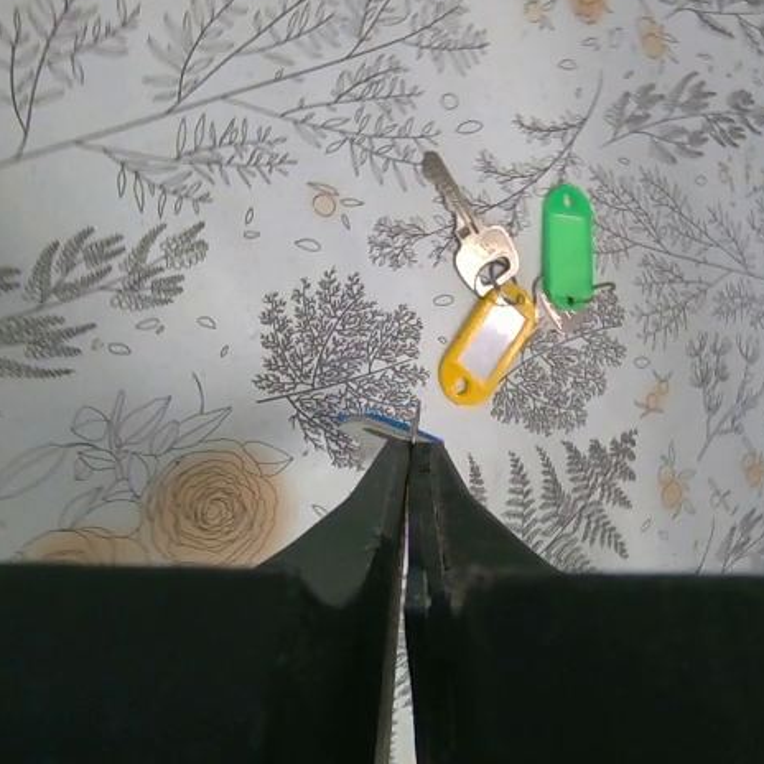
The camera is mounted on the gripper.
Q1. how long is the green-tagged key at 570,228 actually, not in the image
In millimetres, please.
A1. about 49 millimetres

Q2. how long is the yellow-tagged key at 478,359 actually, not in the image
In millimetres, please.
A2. about 48 millimetres

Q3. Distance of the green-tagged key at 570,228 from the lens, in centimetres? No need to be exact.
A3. about 25 centimetres

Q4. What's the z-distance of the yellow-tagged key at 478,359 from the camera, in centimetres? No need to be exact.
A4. about 23 centimetres

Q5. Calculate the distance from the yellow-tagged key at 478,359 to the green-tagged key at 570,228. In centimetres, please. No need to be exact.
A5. about 7 centimetres

